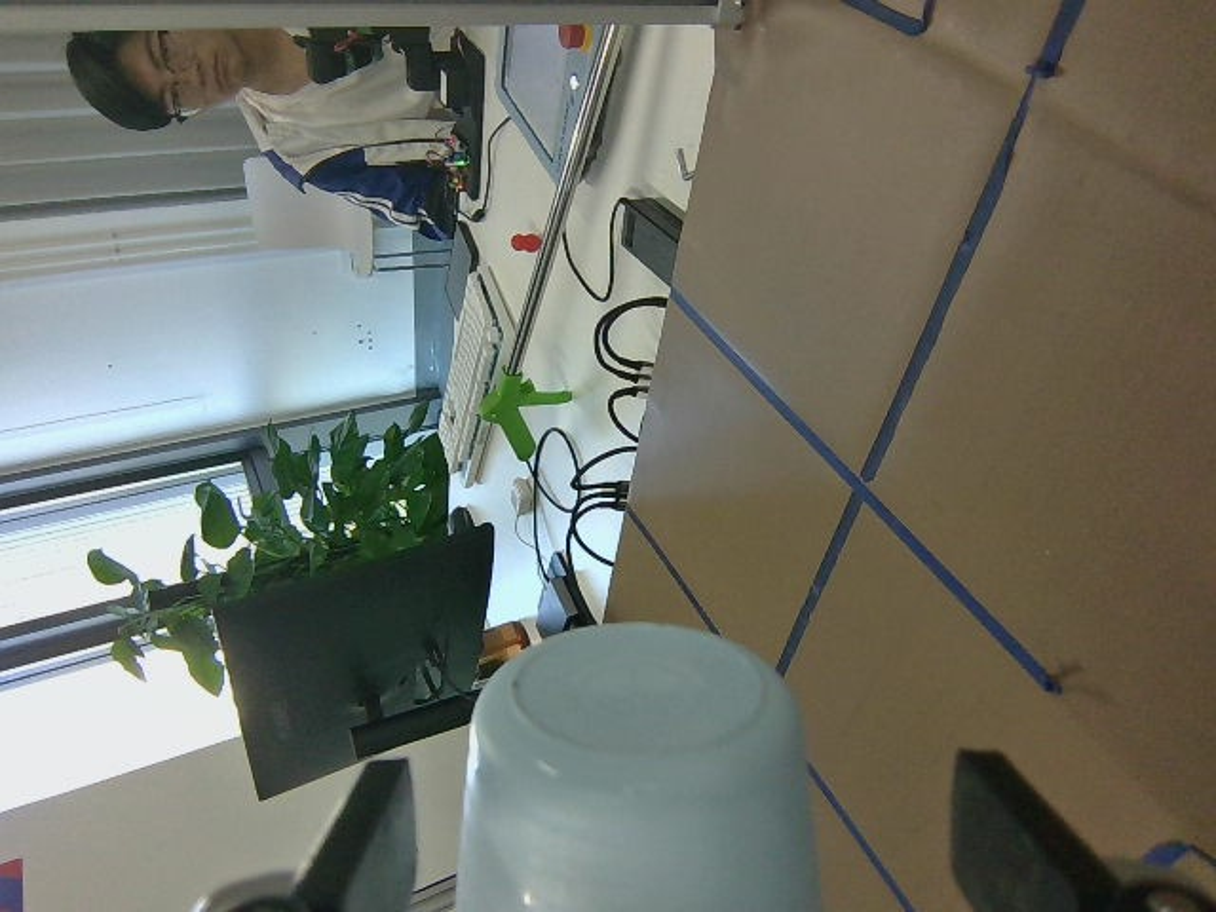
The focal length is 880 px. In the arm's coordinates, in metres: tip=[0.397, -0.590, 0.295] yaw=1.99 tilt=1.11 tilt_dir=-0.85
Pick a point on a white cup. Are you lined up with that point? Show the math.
White cup: pixel (635, 783)
Going straight down, the gripper lands at: (676, 774)
Gap right in the picture ~ 0.016 m, ignoring height (the point only appears left of the landing spot because of the viewpoint)
Gap up in the picture ~ 0.019 m
Picture right, in the arm's axes = (cos(yaw), sin(yaw)) = (cos(1.99), sin(1.99)) = (-0.407, 0.913)
Picture up, in the arm's axes = (-sin(yaw), cos(yaw)) = (-0.913, -0.407)
Move = gap right * picture right + gap up * picture up = 0.016 * (-0.407, 0.913) + 0.019 * (-0.913, -0.407) = (-0.024, 0.007) m
New position = tip + move = (0.397, -0.590) + (-0.024, 0.007) = (0.373, -0.583) m
Length of the move = sqrt((-0.024)**2 + 0.007**2) = 0.025 m
Lined up (within 0.02 m)? 0.025 >= 0.02, so no
